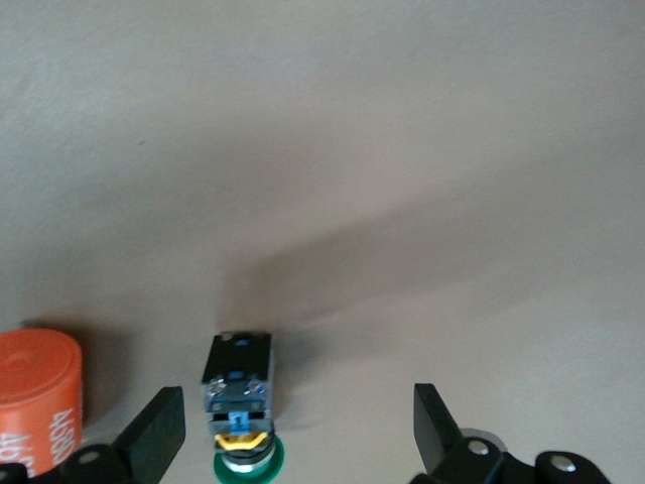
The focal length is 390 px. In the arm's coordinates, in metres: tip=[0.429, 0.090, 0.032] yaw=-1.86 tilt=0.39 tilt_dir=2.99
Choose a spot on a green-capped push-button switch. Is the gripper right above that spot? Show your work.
Green-capped push-button switch: pixel (238, 378)
Going straight down, the gripper lands at: (300, 330)
Error right in the picture ~ -0.027 m
Error up in the picture ~ 0.000 m
Picture right, in the arm's axes = (cos(yaw), sin(yaw)) = (cos(-1.86), sin(-1.86)) = (-0.285, -0.958)
Picture up, in the arm's axes = (-sin(yaw), cos(yaw)) = (0.958, -0.285)
Move = error right * picture right + error up * picture up = -0.027 * (-0.285, -0.958) + 0.000 * (0.958, -0.285) = (0.008, 0.026) m
New position = tip + move = (0.429, 0.090) + (0.008, 0.026) = (0.437, 0.116) m
Length of the move = sqrt(0.008**2 + 0.026**2) = 0.027 m
Lined up (within 0.02 m)? 0.027 >= 0.02, so no
